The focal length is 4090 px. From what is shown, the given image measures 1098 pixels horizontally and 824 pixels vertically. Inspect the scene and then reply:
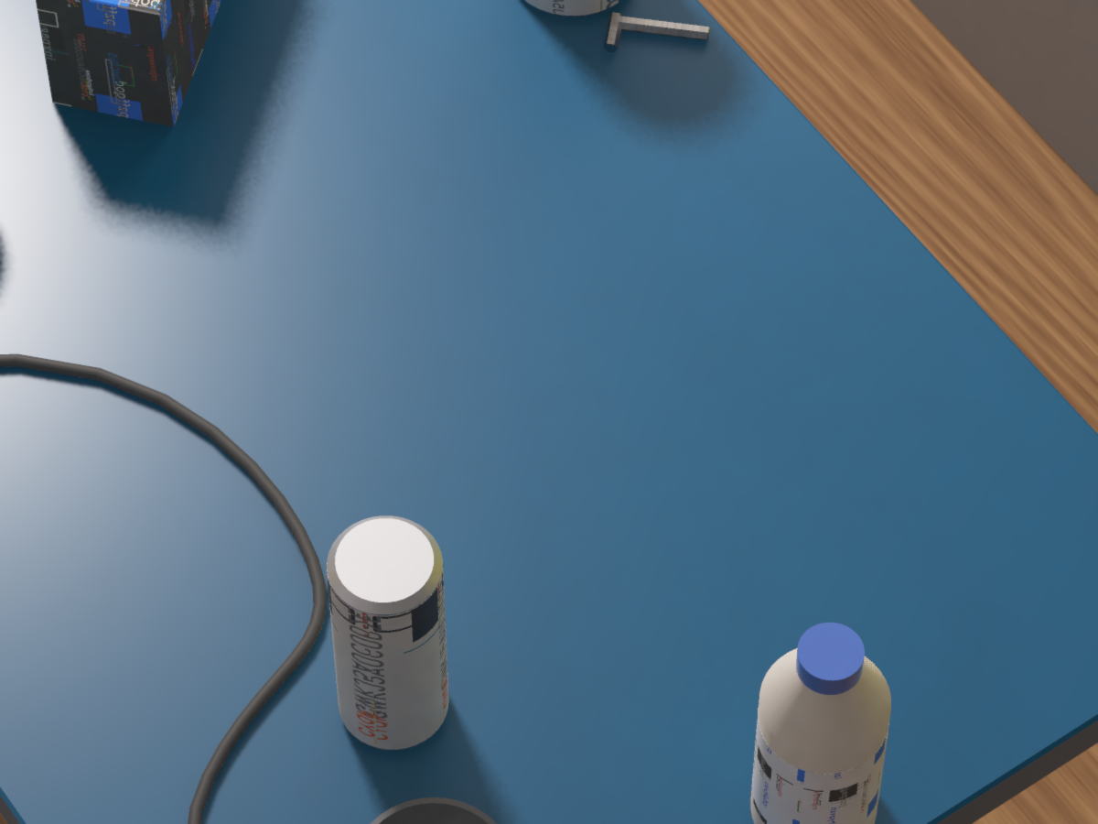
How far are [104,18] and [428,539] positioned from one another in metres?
0.392

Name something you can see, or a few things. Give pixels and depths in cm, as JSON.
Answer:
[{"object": "can", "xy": [389, 632], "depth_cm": 186.2}, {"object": "bottle", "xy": [821, 733], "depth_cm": 183.6}]

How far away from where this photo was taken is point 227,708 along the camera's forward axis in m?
1.972

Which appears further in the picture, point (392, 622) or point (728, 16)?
point (728, 16)

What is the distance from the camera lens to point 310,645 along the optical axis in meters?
1.985

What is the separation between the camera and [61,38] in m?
2.127

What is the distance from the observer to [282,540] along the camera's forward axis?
6.642 ft

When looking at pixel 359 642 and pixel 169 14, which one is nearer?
pixel 359 642

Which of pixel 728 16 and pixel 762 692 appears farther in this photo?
pixel 728 16

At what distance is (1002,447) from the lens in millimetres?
2055

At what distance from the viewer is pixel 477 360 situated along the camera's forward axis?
2.085m

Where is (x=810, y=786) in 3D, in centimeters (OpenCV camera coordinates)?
(11.9, 17.1, 186.5)

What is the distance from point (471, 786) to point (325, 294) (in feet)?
0.978

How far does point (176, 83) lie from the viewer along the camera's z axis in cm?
215.3

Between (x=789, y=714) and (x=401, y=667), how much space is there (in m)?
0.184

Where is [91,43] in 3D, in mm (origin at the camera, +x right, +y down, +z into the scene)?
(-238, -191, 2124)

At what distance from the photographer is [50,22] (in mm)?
2118

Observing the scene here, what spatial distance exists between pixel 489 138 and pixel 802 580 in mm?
315
